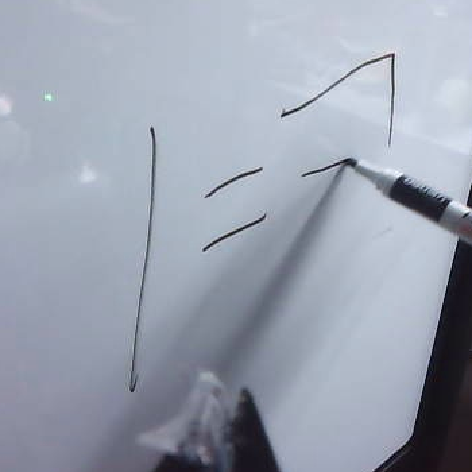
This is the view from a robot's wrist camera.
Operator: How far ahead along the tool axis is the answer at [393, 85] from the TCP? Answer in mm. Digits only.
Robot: 248
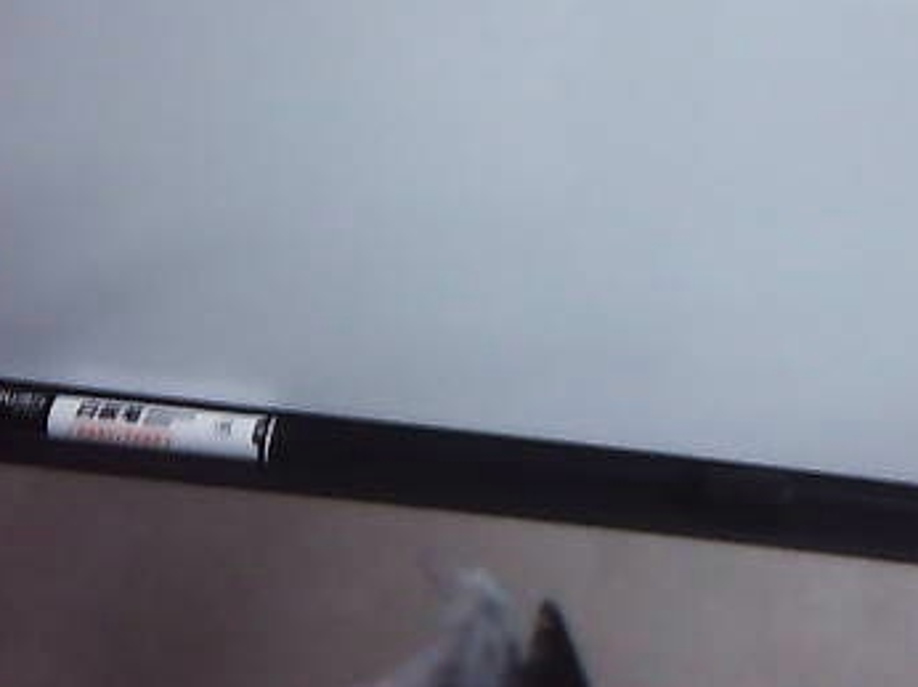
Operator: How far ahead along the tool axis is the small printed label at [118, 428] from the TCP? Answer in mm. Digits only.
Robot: 285
